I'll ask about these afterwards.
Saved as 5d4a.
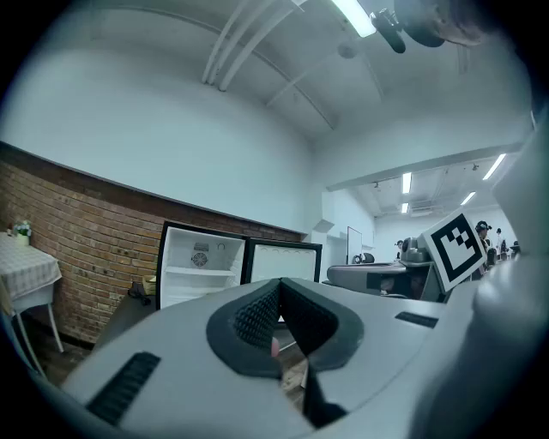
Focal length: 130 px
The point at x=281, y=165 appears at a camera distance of 1.62 meters.
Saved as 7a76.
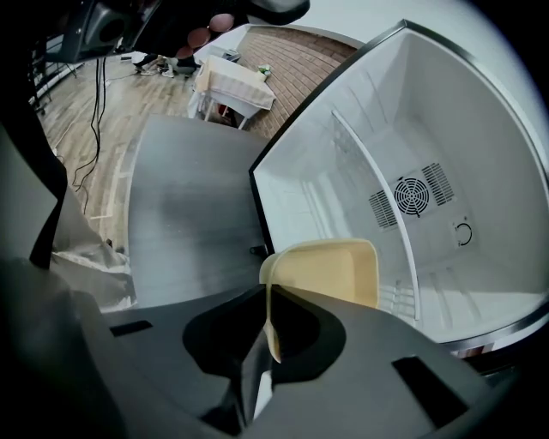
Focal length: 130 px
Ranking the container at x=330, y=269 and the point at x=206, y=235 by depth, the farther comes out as the point at x=206, y=235.
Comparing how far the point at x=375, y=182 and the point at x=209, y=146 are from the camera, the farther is the point at x=209, y=146.
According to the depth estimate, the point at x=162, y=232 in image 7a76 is 0.20 meters from the camera.
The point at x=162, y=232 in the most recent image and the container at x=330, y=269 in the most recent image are 0.29 meters apart.
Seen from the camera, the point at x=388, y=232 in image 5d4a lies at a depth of 4.34 meters.
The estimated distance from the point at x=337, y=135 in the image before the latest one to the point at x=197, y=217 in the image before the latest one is 2.37 meters.
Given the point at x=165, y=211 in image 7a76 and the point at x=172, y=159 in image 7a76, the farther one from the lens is the point at x=172, y=159 in image 7a76.
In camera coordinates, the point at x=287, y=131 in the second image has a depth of 0.22 meters.
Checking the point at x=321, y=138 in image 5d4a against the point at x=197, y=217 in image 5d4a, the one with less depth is the point at x=197, y=217 in image 5d4a.
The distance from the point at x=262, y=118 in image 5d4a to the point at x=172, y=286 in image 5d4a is 1.98 meters.
